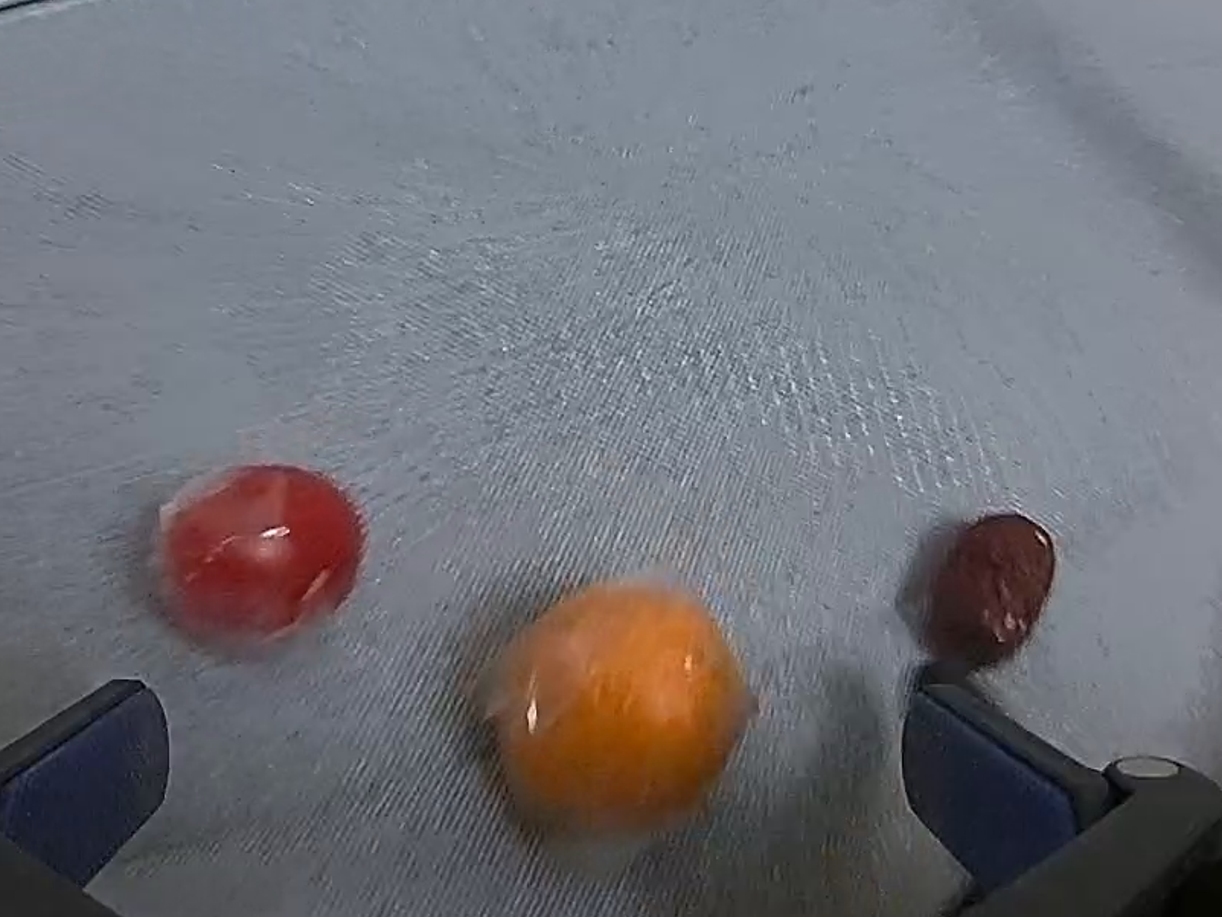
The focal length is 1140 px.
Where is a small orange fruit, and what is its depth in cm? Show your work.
Position in the image: (614, 706)
Edges: (498, 748), (739, 667)
Apparent size = sqrt((739 - 498)**2 + (748 - 667)**2) = 254 px
True size ~ 3.8 cm
Depth = focal length * true size / apparent size = 1140 * 3.8 / 254 = 17.1 cm
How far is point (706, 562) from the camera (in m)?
0.199
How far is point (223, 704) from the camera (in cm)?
17.4
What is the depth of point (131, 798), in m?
0.123
